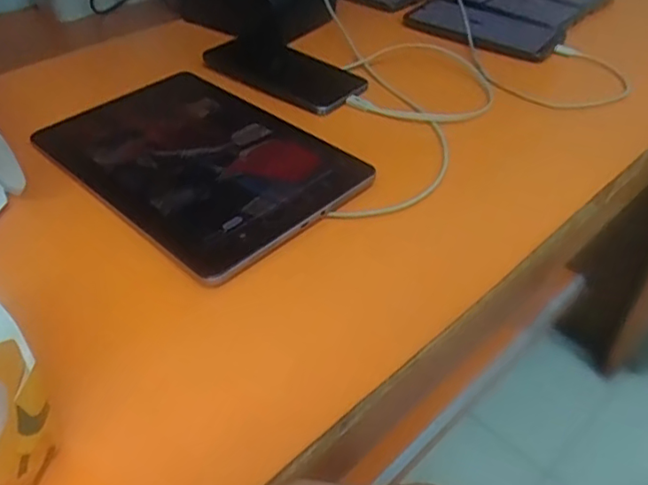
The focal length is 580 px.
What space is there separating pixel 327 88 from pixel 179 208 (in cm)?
25.6

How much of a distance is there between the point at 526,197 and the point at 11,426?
1.850ft

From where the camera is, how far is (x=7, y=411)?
23.6 centimetres

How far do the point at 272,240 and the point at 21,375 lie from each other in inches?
7.26

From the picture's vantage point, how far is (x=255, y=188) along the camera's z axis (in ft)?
1.422

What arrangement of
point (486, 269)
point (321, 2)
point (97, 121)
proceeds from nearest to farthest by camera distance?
1. point (97, 121)
2. point (321, 2)
3. point (486, 269)

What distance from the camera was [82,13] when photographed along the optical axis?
27.12 inches

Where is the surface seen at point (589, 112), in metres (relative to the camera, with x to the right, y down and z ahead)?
(0.240, -0.117, 0.527)

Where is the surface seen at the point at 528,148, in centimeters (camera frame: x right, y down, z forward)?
(20.4, -9.4, 58.1)

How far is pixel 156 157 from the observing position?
0.459 meters

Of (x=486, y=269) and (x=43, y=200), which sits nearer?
(x=43, y=200)

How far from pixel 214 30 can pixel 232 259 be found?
0.384m

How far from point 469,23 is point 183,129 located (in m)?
0.352

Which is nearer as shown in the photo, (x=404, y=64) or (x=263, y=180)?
(x=263, y=180)

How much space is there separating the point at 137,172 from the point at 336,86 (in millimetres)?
235

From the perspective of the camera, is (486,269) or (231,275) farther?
(486,269)

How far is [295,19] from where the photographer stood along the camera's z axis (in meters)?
0.603

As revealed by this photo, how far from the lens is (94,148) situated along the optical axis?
470 millimetres

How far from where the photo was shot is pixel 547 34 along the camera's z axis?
0.647 metres

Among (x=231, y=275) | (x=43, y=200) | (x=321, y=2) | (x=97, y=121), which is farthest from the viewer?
(x=321, y=2)

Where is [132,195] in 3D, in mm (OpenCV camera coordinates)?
(-140, -35, 427)

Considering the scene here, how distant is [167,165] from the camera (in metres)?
0.452

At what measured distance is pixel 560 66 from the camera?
612 mm
